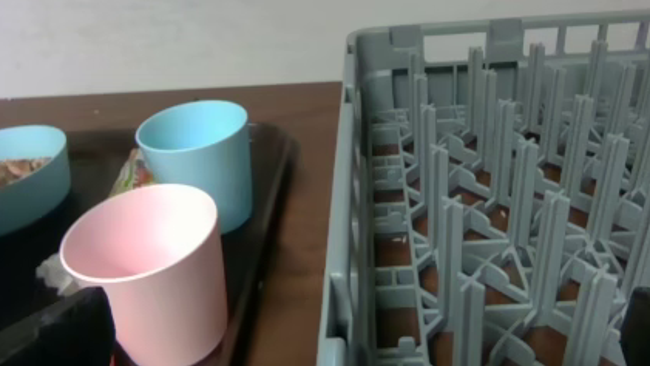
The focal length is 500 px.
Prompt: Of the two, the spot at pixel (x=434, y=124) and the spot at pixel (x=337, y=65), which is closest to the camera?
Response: The spot at pixel (x=434, y=124)

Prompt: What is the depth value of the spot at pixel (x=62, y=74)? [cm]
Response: 66.4 cm

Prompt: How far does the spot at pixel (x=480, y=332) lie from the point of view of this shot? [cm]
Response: 23.0 cm

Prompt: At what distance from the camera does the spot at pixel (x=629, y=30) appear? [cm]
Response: 43.8 cm

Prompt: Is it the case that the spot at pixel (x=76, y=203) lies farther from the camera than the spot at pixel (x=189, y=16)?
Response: Nope

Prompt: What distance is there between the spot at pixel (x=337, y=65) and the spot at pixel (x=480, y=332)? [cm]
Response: 43.9 cm

